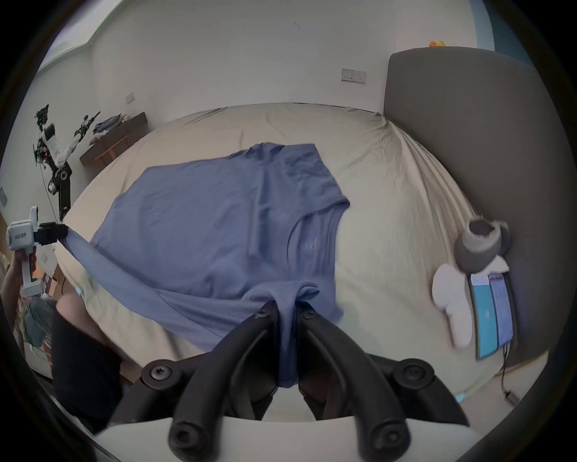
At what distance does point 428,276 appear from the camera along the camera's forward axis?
0.674 ft

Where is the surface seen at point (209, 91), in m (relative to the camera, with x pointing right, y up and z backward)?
(-0.643, 1.142, -0.988)

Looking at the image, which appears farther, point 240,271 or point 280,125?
point 280,125

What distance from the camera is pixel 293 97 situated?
39.65 inches

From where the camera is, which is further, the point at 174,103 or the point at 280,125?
the point at 174,103

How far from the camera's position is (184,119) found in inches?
40.74

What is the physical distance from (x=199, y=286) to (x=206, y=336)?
0.073m

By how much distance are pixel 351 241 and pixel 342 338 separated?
0.678 ft

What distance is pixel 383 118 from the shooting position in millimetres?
824

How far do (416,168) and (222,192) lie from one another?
0.541 m

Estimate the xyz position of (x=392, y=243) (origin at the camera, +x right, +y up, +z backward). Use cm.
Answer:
(17.0, -2.0, -24.8)

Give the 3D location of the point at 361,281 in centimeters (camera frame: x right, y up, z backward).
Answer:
(10.0, -6.9, -21.3)

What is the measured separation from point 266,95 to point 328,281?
1.370 m

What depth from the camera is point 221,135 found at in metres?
0.610

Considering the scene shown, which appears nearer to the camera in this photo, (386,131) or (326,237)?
(326,237)

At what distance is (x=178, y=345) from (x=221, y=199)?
0.276 metres

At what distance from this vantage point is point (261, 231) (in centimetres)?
26.7

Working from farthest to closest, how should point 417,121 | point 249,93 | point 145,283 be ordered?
point 249,93
point 417,121
point 145,283

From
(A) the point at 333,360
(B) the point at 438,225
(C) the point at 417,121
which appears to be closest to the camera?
(A) the point at 333,360

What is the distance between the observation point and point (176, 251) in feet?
0.834

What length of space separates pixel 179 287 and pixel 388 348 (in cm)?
29.4

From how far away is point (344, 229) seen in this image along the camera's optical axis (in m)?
0.270

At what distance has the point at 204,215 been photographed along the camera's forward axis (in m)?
0.305
